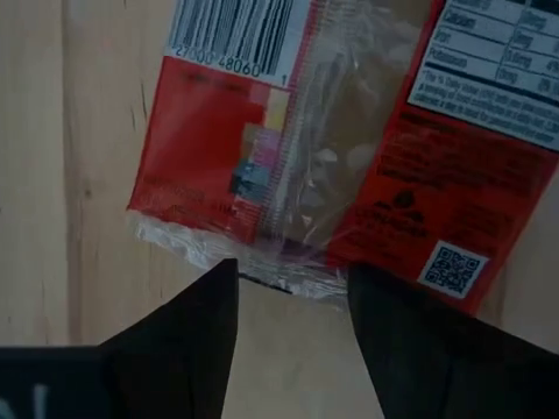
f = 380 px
The distance from the camera to the spot at <92, 180> minus the distance to the spot at <165, 305> comes out to 0.054 m.
Depth comparison of the spot at <271, 362> and the spot at <445, 20>: the farther is the spot at <271, 362>.
From the lens, the spot at <114, 71> is about 0.123 m away.
Comparing how far the spot at <363, 119> and the spot at <169, 288> are from the camera, the nearer is the spot at <363, 119>.
The real-world distance between the spot at <271, 362> and the spot at <445, 20> is approximately 0.107 m.
The real-world distance between the spot at <169, 288> and the spot at <114, 71> is approximately 0.075 m.
